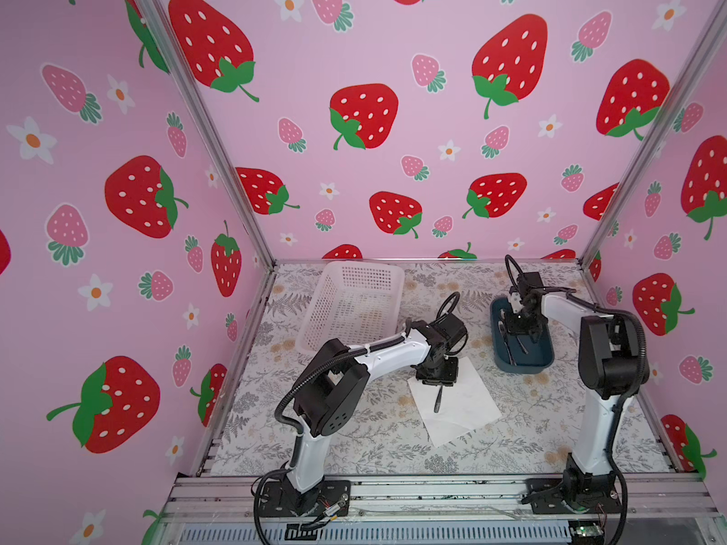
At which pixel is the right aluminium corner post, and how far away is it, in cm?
(630, 197), 103.9 cm
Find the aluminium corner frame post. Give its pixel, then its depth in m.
(239, 175), 1.008 m
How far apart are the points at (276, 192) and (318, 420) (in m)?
0.820
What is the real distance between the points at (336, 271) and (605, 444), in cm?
85.4
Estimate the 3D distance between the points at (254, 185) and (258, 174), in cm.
4.2
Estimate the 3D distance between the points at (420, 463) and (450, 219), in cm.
76.4
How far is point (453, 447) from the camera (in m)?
0.828
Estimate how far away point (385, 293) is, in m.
1.135
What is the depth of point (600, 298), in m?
1.192
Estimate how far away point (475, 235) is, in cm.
119.7
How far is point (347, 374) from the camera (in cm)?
50.4
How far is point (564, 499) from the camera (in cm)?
73.8
